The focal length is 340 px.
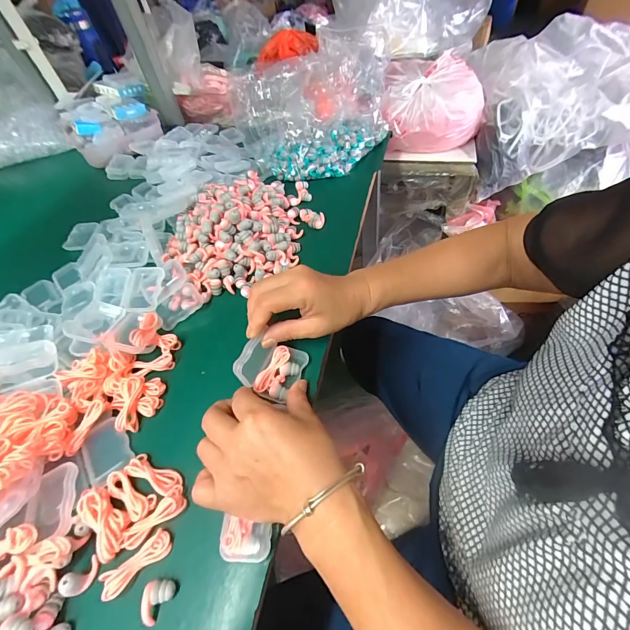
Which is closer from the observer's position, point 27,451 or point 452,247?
point 27,451

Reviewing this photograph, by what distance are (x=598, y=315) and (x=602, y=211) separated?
0.083 metres

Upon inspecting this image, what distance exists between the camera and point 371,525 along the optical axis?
23.0 centimetres

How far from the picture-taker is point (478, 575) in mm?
279

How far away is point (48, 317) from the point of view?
399 millimetres

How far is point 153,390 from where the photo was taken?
344 millimetres

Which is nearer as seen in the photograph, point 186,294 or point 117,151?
point 186,294

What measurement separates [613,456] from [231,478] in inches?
9.32

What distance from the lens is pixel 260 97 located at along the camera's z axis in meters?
0.564

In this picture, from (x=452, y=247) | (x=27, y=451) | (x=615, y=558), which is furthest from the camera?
(x=452, y=247)

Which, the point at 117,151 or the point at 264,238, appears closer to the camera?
the point at 264,238

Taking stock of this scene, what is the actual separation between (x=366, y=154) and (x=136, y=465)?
546 millimetres

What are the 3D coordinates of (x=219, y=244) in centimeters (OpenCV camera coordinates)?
(-11.7, -8.9, 42.1)

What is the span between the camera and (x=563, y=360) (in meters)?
0.268

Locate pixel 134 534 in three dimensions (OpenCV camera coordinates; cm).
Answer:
(-13.4, 16.2, 27.6)

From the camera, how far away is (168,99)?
28.37 inches

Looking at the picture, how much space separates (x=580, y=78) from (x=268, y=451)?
36.77 inches

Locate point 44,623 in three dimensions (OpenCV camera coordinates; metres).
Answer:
(-0.178, 0.202, 0.251)

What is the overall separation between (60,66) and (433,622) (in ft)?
4.005

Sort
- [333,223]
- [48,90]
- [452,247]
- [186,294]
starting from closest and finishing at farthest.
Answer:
[452,247], [186,294], [333,223], [48,90]

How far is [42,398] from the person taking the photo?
322 mm

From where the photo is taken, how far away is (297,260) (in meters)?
0.435

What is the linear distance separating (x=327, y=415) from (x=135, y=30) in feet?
2.590
